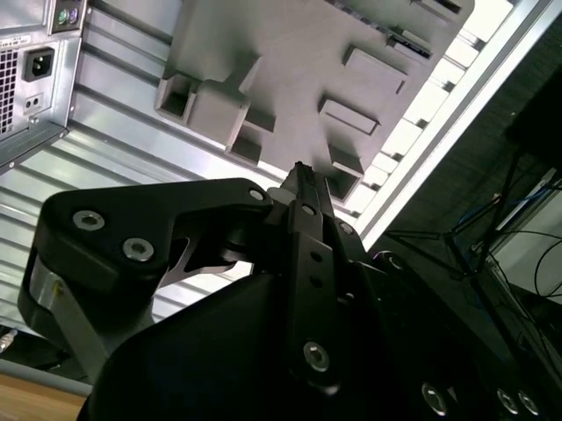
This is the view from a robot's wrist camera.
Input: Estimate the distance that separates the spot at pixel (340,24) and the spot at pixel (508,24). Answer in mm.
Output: 142 mm
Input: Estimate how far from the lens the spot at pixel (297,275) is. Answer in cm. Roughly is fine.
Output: 8 cm
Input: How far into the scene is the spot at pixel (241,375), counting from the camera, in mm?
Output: 62 mm
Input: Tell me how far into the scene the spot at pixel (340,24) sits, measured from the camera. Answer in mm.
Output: 289 mm
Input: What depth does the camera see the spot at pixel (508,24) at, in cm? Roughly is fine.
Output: 29 cm
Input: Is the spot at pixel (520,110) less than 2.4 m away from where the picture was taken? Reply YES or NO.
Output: YES
